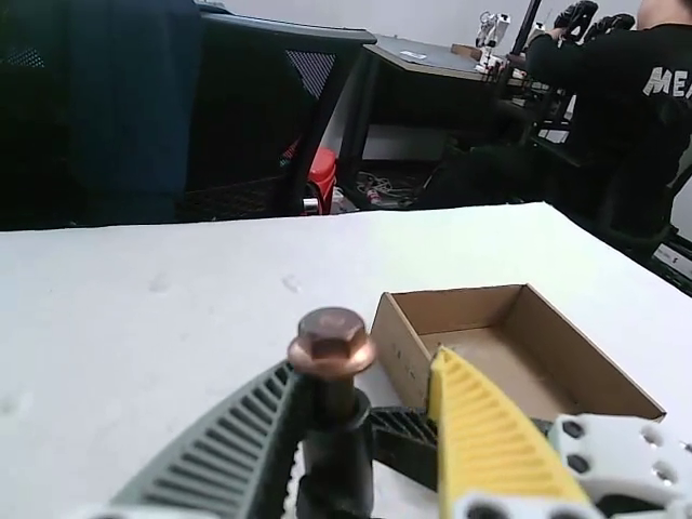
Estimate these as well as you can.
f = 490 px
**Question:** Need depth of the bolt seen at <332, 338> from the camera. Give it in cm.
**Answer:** 11.2 cm

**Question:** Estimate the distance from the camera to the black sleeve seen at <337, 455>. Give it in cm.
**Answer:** 12.3 cm

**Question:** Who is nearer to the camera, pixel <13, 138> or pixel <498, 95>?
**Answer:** Pixel <13, 138>

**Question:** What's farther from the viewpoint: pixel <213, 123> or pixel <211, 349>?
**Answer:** Pixel <213, 123>

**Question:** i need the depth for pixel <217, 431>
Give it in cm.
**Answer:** 9.6 cm

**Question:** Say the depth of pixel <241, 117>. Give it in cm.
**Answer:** 70.0 cm

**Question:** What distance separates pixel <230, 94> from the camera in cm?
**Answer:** 65.6 cm

